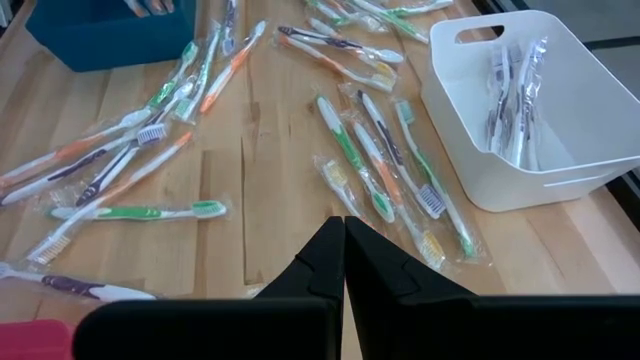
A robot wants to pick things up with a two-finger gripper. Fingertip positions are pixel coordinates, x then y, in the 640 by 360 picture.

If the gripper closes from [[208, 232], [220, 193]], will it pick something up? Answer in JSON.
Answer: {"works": true}

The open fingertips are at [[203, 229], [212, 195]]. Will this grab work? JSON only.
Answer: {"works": true}

